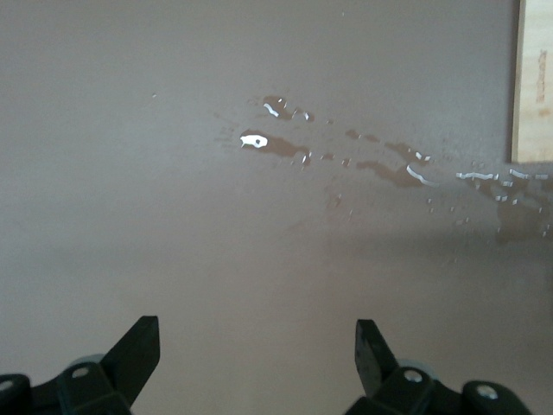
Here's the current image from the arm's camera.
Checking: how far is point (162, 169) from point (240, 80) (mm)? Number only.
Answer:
192
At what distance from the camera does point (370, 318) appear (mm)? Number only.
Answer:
558
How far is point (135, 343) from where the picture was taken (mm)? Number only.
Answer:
126
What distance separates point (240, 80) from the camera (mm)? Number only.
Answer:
517
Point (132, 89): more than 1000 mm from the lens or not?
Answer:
no
